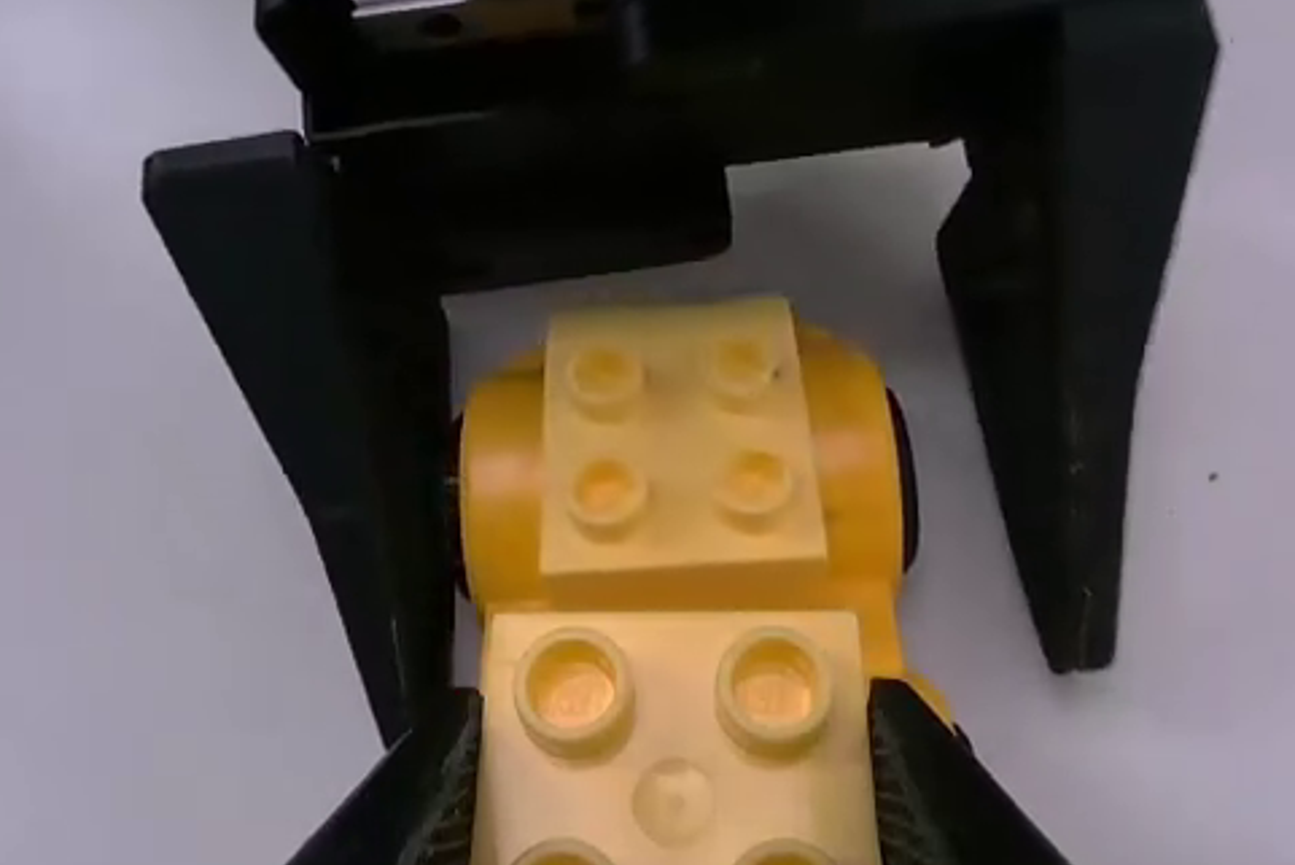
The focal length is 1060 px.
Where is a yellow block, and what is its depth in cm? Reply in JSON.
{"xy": [674, 836], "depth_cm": 8.4}
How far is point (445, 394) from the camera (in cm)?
16.9
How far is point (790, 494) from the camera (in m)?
0.109
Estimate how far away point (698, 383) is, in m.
0.119
